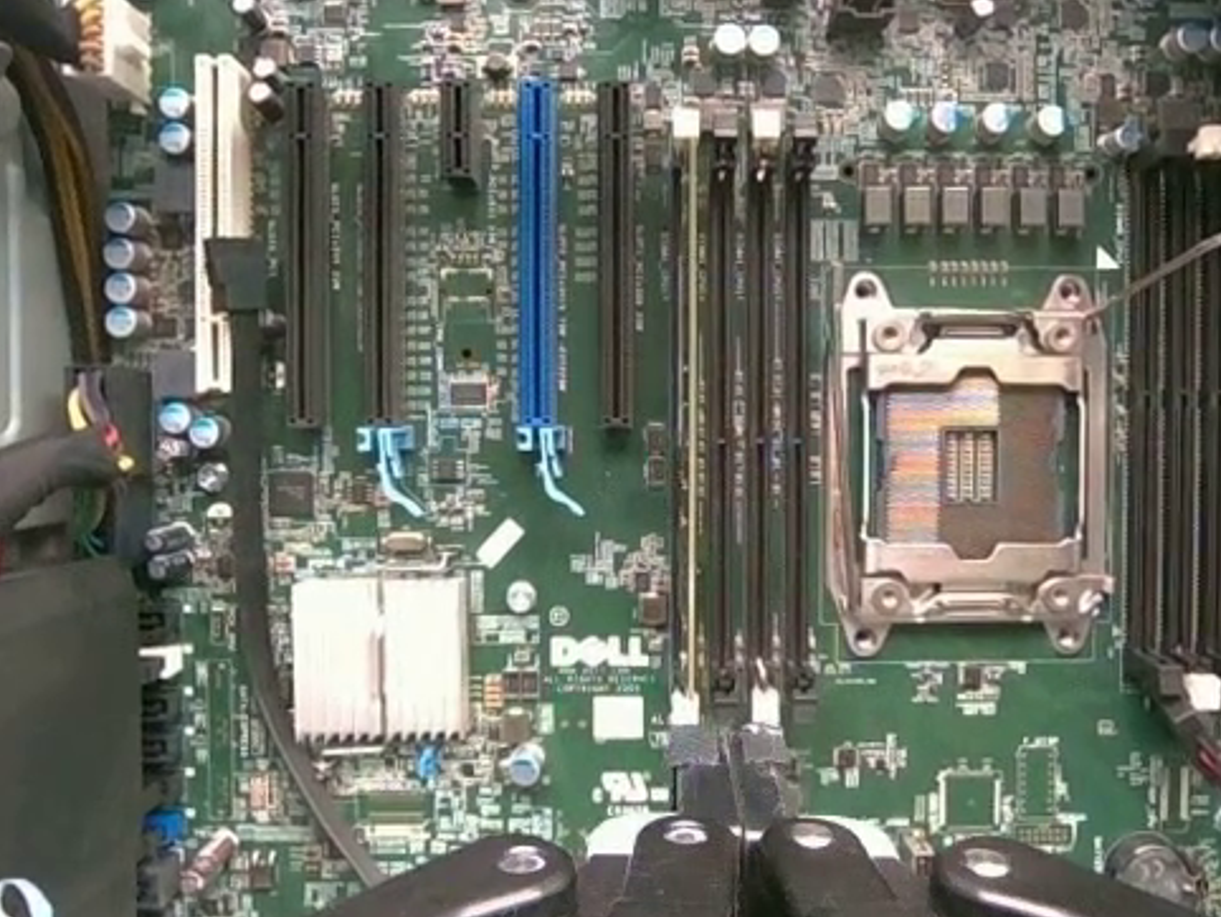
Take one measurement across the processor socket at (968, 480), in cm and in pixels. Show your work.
Actual size ≈ 8.3 cm
Endpoints: (966, 311), (970, 623)
Size in the image = √((970 - 966)² + (623 - 311)²) = 312 px
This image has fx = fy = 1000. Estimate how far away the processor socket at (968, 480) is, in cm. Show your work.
Depth = focal length · actual size / size in the image = 1000 · 8.3 / 312 = 26.6 cm
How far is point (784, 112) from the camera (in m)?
0.268
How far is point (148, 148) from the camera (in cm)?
26.3
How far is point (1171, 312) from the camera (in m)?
0.267
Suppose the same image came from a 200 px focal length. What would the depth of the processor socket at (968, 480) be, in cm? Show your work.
Depth = focal length · actual size / size in the image = 200 · 8.3 / 312 = 5.3 cm
